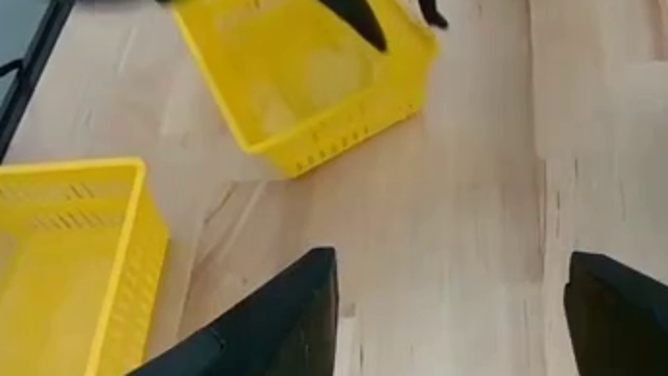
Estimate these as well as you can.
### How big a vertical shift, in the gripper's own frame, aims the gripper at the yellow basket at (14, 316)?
It's 0.137 m down.

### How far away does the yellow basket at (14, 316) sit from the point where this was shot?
Estimated at 0.331 m.

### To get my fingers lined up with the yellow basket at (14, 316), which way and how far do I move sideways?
My estimate is 0.217 m to the left.

